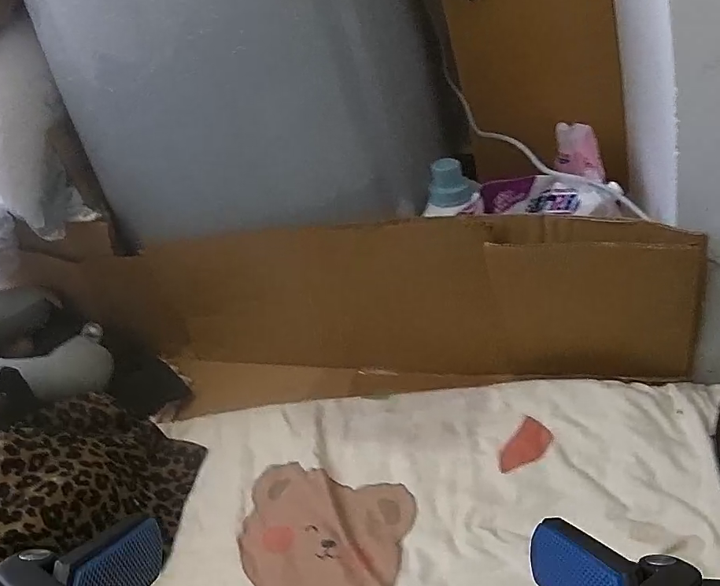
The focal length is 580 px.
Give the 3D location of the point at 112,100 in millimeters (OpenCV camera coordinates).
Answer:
(-333, -271, 716)

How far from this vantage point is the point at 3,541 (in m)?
0.45

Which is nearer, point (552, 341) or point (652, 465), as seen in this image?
point (652, 465)

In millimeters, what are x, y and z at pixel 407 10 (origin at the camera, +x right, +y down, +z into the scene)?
(66, -398, 749)

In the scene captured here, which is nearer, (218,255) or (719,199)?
(719,199)

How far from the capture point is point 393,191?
726 mm

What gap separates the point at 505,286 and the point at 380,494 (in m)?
0.26

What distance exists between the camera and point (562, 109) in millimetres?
814

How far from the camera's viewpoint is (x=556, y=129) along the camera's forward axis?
2.739 ft

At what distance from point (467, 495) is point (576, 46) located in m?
0.63

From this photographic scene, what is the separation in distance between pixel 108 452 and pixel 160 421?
171mm

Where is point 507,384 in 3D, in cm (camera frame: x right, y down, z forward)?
(17.9, 10.8, 68.4)

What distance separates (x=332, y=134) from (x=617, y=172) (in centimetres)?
45.9

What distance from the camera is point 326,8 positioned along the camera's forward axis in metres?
0.60

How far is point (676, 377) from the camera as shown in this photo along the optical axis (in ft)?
2.02

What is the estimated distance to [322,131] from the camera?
67.5 centimetres

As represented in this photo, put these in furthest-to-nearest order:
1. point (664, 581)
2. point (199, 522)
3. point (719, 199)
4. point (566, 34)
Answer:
point (566, 34) → point (199, 522) → point (719, 199) → point (664, 581)

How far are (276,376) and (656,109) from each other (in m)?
0.62

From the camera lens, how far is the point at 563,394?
63.9cm

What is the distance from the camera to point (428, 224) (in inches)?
25.34

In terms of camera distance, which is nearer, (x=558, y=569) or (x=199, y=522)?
(x=558, y=569)

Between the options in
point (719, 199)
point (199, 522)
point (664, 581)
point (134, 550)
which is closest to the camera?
point (664, 581)

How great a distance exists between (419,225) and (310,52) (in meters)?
0.23
